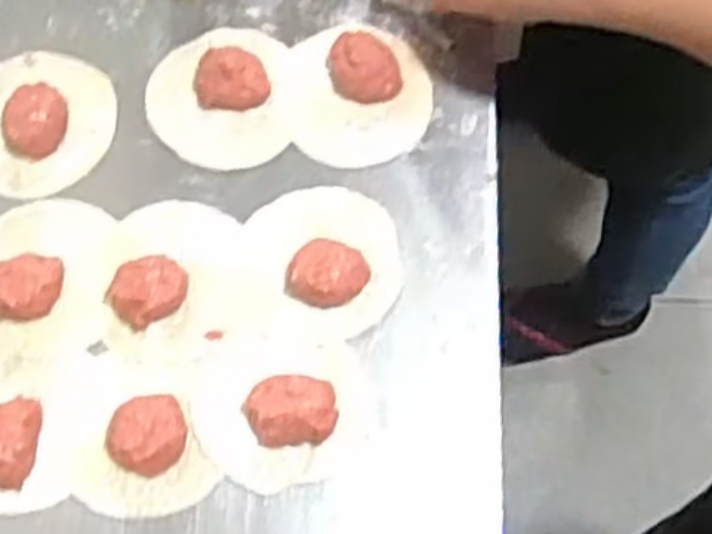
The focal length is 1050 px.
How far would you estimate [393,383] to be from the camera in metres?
0.504

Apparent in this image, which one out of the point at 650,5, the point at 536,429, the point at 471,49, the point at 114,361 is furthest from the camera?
the point at 536,429

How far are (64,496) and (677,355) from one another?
3.154ft

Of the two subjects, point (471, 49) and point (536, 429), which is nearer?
point (471, 49)

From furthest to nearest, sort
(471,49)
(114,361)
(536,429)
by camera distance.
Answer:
(536,429) > (471,49) > (114,361)

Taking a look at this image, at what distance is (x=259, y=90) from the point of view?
55.4 cm

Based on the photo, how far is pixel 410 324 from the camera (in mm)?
516

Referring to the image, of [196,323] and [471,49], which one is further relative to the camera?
[471,49]

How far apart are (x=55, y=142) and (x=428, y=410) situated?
0.237 m

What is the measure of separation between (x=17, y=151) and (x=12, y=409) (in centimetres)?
13.8

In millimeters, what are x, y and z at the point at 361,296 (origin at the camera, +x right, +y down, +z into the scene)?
(3, 15, 517)

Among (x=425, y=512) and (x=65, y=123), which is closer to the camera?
(x=425, y=512)

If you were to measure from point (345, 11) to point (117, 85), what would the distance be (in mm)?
130

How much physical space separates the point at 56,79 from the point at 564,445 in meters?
0.862

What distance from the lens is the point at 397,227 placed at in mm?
533

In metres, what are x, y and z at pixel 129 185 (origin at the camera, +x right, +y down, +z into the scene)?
(-0.117, -0.042, 0.543)

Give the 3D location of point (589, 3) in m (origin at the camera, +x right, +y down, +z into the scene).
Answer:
(0.105, -0.119, 0.470)

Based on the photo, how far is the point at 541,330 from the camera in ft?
4.295

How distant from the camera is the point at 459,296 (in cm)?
52.1

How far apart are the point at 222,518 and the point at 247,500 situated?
0.014 metres

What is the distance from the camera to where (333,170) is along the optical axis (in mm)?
545

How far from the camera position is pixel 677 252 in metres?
1.029

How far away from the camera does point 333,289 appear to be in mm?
504
